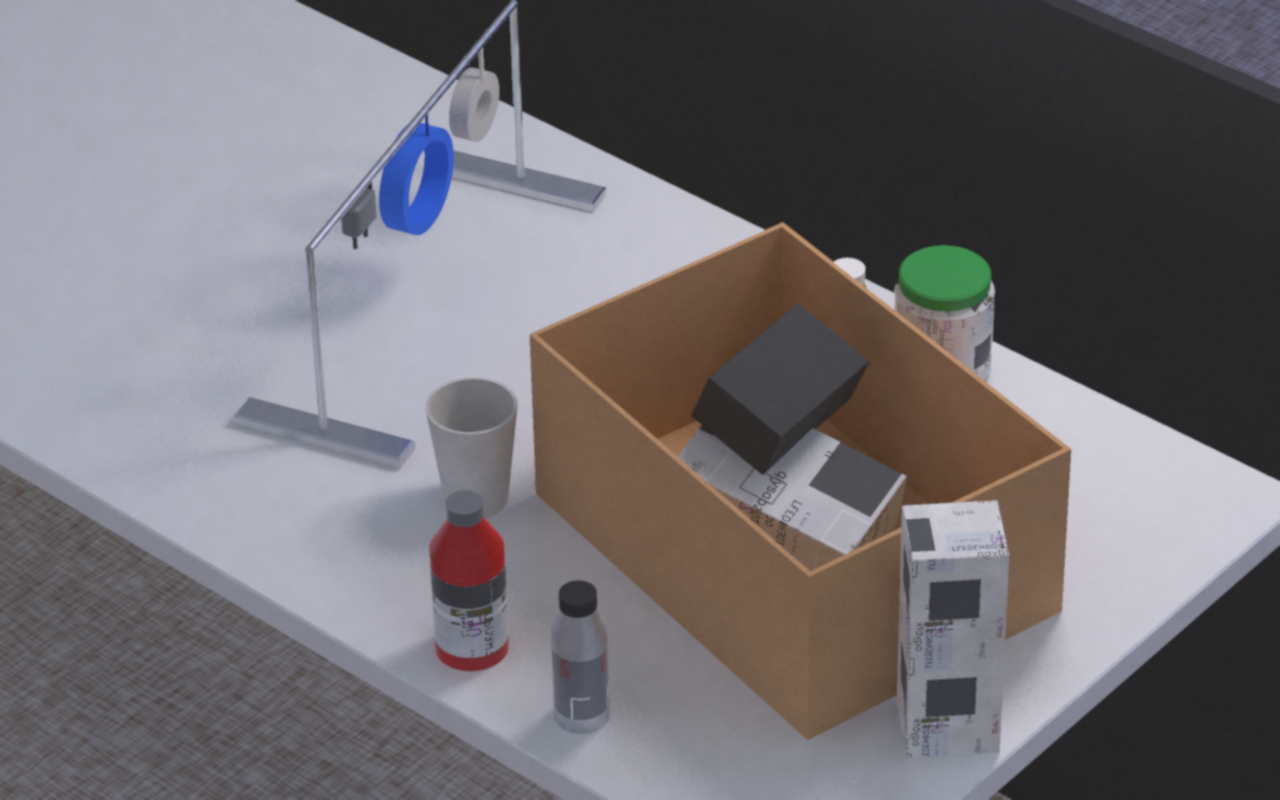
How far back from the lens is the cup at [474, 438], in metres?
3.58
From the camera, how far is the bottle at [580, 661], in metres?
3.39
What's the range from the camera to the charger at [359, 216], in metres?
3.68
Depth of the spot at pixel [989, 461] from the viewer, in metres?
3.54
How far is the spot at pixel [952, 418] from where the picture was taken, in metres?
3.56
